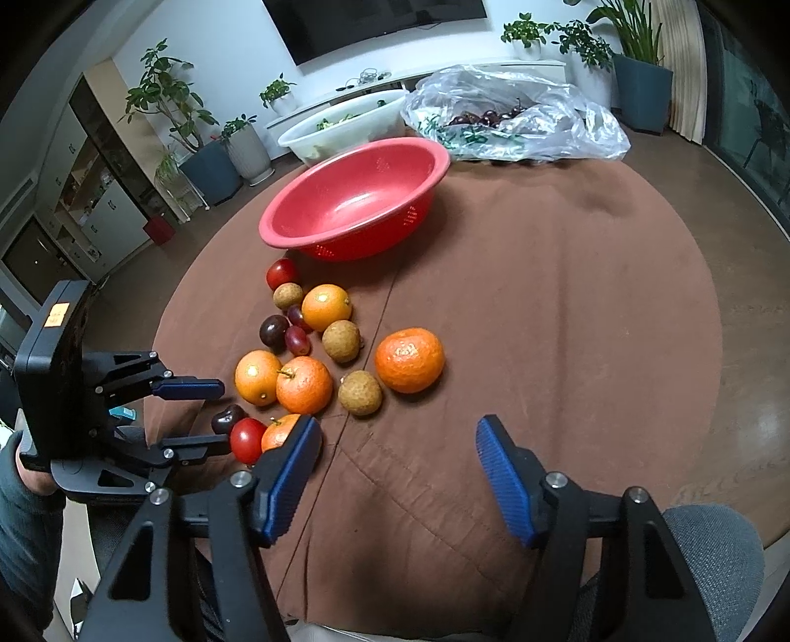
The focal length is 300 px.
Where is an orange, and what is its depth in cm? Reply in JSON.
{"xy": [410, 359], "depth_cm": 15.9}
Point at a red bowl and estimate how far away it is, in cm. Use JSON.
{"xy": [358, 204], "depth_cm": 32.2}
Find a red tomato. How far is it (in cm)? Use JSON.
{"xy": [248, 433], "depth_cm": 17.1}
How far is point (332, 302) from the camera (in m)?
0.206
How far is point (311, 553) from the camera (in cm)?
14.1
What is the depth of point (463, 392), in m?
0.172
